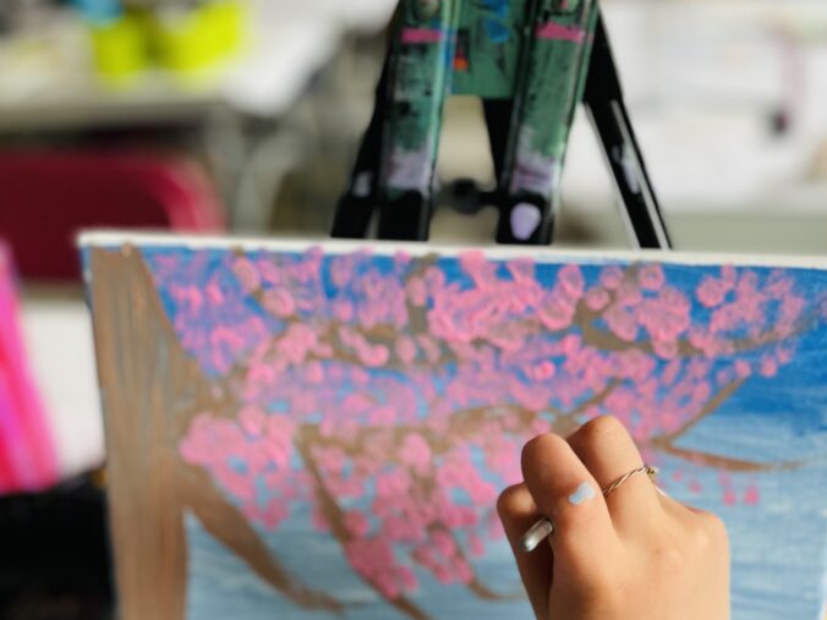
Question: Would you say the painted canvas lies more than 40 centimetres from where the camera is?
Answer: yes

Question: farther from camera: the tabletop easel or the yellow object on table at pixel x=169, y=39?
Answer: the yellow object on table

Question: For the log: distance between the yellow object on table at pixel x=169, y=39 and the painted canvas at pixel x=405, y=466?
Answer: 125.4 centimetres

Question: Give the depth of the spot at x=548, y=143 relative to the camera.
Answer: 61.0 centimetres

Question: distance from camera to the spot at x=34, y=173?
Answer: 113.8 centimetres

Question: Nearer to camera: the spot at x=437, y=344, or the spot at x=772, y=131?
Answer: the spot at x=437, y=344

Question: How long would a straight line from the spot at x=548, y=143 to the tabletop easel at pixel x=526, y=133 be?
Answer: 1.0 centimetres

